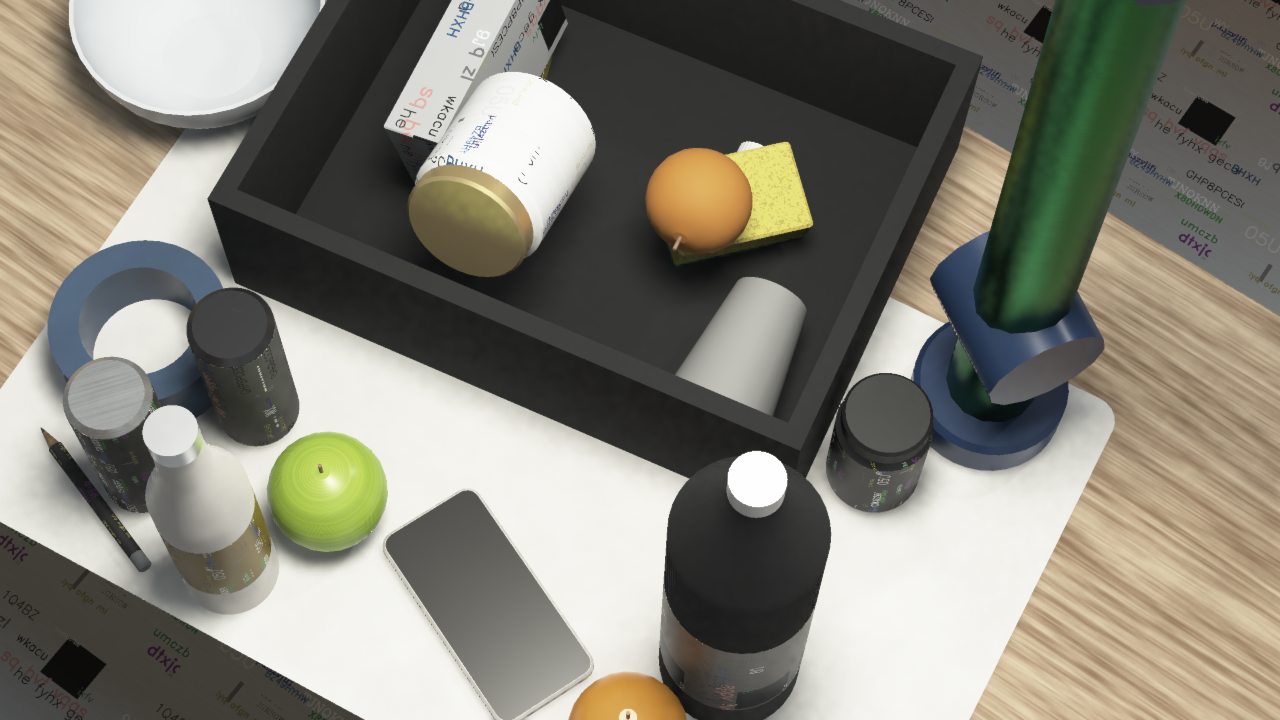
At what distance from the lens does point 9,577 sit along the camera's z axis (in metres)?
2.32

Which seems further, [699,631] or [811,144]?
[811,144]

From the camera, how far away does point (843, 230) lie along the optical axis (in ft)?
5.26

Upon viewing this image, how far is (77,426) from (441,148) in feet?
0.90

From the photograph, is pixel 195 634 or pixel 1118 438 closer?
pixel 1118 438

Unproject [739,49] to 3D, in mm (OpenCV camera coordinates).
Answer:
(68, -212, 1622)

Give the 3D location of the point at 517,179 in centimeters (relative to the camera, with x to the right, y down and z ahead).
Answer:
(-7.4, -10.9, 143.5)

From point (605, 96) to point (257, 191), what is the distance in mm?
265

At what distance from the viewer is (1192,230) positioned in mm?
2493

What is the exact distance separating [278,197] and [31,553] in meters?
0.90

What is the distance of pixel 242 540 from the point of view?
55.09 inches

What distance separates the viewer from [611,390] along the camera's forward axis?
4.792 feet

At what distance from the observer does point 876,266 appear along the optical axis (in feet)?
4.80

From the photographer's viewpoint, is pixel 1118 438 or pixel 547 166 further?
pixel 1118 438

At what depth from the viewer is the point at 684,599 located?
4.227 feet

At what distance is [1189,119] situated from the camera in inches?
100.28

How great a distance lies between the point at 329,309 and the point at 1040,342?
467 mm
